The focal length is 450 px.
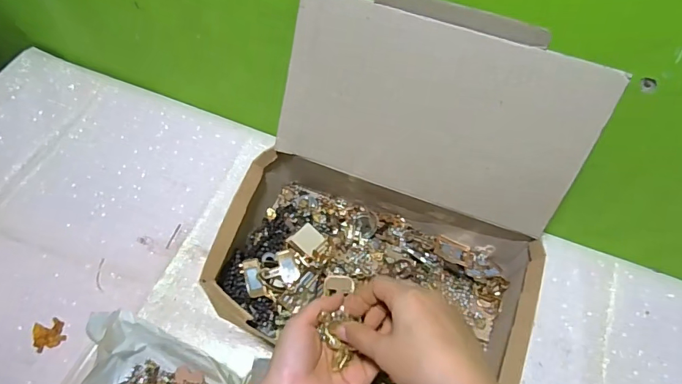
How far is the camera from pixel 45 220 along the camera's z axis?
0.595 m

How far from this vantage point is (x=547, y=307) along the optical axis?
1.860 ft

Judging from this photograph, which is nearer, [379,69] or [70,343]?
[379,69]

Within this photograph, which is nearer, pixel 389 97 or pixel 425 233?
pixel 389 97

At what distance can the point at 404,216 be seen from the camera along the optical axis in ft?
1.921

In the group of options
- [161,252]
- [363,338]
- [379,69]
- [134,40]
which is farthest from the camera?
[134,40]

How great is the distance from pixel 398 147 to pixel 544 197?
158 millimetres

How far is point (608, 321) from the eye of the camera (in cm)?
56.4

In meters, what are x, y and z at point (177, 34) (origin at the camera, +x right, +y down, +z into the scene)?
(-0.215, -0.208, 0.586)

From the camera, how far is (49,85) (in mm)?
695

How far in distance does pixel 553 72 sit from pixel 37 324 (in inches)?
24.49

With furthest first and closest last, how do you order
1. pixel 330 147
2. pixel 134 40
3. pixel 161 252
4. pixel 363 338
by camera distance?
1. pixel 134 40
2. pixel 161 252
3. pixel 330 147
4. pixel 363 338

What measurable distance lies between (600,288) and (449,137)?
0.979 ft

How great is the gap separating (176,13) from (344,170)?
29.0cm

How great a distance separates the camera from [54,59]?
722 millimetres

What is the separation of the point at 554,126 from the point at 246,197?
33.1 cm

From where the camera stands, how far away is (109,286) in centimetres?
55.7

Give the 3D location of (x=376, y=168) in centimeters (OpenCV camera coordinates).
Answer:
(4.1, -2.7, 51.9)

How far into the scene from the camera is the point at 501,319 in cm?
53.8

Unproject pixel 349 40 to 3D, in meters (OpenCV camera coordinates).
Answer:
(0.009, -0.155, 0.459)

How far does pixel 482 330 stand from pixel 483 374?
0.881ft

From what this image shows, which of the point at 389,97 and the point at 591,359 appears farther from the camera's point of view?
the point at 591,359

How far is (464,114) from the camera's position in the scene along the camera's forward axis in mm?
459
